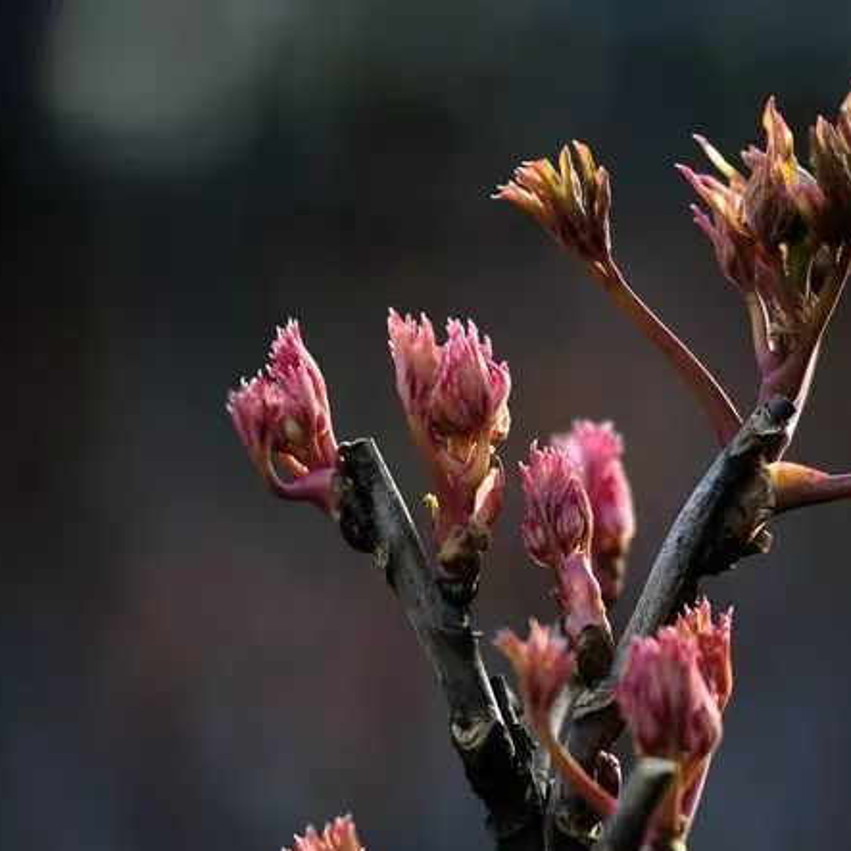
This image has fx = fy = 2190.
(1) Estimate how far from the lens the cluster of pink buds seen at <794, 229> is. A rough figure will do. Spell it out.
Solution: Thirty-six centimetres
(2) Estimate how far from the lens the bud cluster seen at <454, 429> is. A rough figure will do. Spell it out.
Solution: Thirty-six centimetres
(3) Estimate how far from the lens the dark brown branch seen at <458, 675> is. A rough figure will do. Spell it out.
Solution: Thirty-six centimetres
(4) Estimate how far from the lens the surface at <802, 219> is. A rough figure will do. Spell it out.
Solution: Thirty-six centimetres
